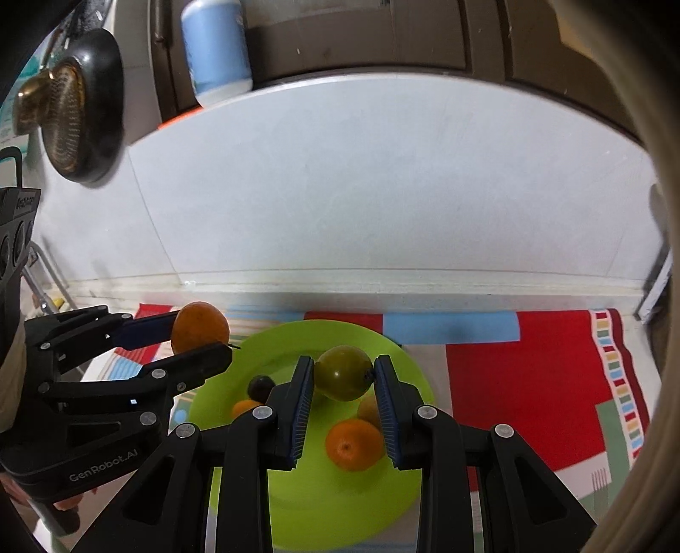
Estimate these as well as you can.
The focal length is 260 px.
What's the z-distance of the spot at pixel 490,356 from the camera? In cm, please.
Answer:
23.2
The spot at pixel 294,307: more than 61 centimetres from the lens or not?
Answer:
No.
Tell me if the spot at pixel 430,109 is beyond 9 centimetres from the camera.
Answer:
Yes.
